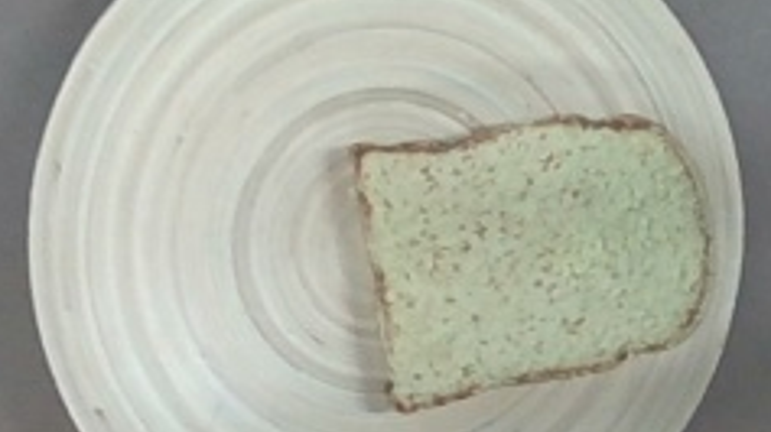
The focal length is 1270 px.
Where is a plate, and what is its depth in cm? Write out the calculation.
Position in the image: (359, 8)
Edge pixels: (30, 235), (740, 235)
Size in pixels = 740 - 30 = 710 px
Real size ~ 29.8 cm
Distance from the camera = focal length * real size / size in pixels = 1270 * 29.8 / 710 = 53.3 cm
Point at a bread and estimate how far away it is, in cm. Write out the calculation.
Position in the image: (538, 251)
Edge pixels: (377, 279), (707, 226)
Size in pixels = sqrt((707 - 377)**2 + (279 - 226)**2) = 334 px
Real size ~ 14.0 cm
Distance from the camera = focal length * real size / size in pixels = 1270 * 14.0 / 334 = 53.2 cm
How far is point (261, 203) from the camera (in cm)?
54.5
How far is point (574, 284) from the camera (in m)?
0.535
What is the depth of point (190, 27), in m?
0.512
